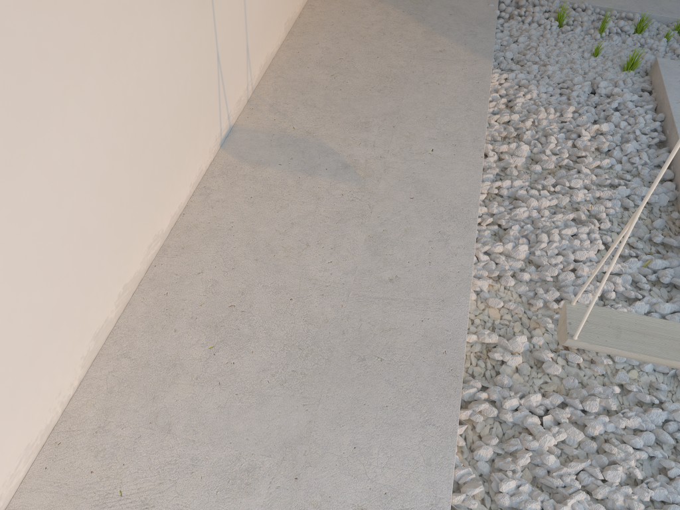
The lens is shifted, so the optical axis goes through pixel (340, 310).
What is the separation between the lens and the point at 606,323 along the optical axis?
4.71 ft

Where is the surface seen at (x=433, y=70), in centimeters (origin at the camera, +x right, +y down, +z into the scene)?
(47, -121, 294)

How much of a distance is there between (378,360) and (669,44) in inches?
113

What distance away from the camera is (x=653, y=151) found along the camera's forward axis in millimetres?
2635

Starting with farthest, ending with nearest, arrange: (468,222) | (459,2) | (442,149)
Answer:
(459,2) → (442,149) → (468,222)

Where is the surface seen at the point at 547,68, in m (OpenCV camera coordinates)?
(1.08, -1.25, 3.04)

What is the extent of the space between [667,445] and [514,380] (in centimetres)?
47

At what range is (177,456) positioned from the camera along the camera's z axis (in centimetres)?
156

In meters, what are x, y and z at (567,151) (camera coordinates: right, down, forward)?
(1.01, -0.71, 2.61)

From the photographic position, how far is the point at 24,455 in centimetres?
148

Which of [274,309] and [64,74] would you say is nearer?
[64,74]

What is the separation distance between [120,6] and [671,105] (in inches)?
97.3

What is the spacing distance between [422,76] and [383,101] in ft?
1.08

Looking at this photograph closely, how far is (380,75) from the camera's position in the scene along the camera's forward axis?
288 cm

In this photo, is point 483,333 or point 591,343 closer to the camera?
point 591,343

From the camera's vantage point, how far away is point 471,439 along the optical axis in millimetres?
1701

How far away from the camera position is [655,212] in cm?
242

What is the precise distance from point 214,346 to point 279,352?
0.20 metres

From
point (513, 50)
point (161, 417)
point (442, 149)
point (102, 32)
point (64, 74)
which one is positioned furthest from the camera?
point (513, 50)

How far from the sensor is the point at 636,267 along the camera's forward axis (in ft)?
7.13

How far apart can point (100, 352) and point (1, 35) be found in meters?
0.91

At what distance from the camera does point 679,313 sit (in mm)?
2016
